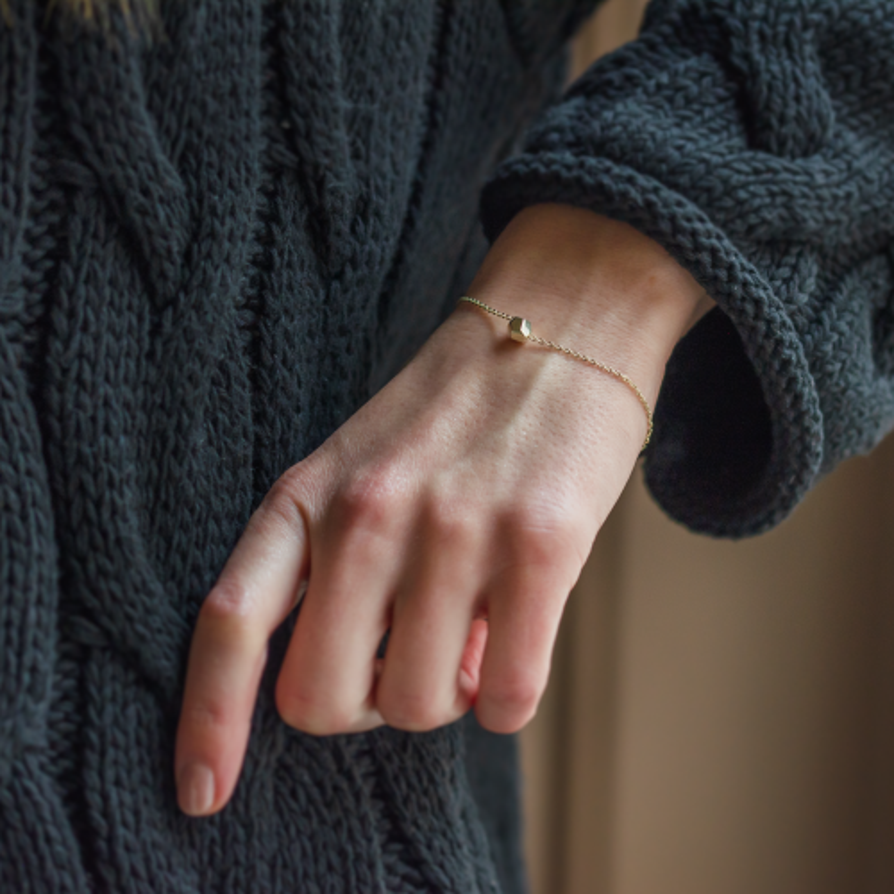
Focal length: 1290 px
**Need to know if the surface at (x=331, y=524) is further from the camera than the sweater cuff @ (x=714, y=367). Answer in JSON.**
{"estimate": false}

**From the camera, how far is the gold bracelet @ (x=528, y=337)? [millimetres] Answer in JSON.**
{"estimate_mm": 337}

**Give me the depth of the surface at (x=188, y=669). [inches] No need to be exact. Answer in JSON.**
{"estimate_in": 12}

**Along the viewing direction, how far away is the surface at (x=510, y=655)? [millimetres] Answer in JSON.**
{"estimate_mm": 299}

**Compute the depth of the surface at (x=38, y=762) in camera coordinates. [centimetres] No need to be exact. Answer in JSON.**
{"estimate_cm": 29}

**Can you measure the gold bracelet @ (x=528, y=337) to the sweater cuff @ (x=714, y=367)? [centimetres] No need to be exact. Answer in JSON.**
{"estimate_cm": 6}

